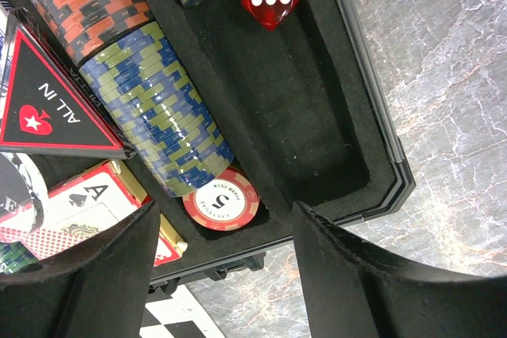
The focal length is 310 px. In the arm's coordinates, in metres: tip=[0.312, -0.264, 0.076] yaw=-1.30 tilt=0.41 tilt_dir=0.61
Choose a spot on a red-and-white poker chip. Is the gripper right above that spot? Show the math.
Red-and-white poker chip: at (221, 204)
Going straight down, the gripper lands at: (227, 199)
Offset right in the picture ≈ -0.003 m
Offset up in the picture ≈ -0.003 m
Picture right, in the arm's axes = (cos(yaw), sin(yaw)) = (cos(-1.30), sin(-1.30)) = (0.267, -0.964)
Picture up, in the arm's axes = (-sin(yaw), cos(yaw)) = (0.964, 0.267)
Move = offset right · picture right + offset up · picture up = -0.003 · (0.267, -0.964) + (-0.003) · (0.964, 0.267) = (-0.004, 0.002) m
Goal = tip + move = (0.312, -0.264) + (-0.004, 0.002) = (0.308, -0.262) m
Distance to move = √((-0.004)² + 0.002²) = 0.004 m
Lined up (within 0.02 m)? 0.004 < 0.02, so yes
